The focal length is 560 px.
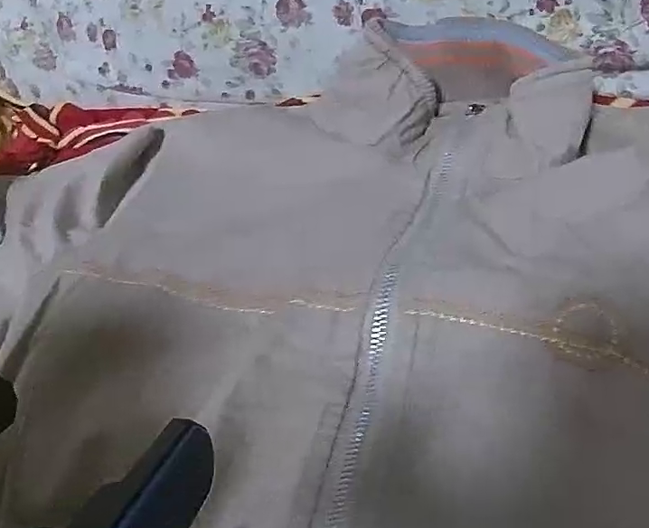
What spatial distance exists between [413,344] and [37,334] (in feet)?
0.62

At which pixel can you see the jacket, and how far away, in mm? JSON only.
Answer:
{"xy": [433, 366], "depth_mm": 212}

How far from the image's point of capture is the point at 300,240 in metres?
0.28

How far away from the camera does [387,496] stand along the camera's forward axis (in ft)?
0.59

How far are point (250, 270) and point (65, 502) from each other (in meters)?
0.14

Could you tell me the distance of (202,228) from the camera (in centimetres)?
30.7

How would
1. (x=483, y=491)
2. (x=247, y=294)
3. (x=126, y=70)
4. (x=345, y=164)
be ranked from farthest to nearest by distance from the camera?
(x=126, y=70)
(x=345, y=164)
(x=247, y=294)
(x=483, y=491)

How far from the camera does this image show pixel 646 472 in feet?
0.52

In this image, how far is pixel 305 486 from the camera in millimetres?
192

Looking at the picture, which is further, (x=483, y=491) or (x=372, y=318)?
(x=372, y=318)

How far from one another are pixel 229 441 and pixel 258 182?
0.536 ft

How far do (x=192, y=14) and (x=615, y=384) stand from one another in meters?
0.41

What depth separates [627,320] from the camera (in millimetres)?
202

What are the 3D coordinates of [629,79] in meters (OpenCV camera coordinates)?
(0.194, -0.123, 0.309)

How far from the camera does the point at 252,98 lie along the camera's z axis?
43.0 cm

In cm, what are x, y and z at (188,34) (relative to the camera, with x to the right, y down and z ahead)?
(-11.9, -18.5, 42.6)

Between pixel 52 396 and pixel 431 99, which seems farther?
pixel 431 99

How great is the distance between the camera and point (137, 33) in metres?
0.45
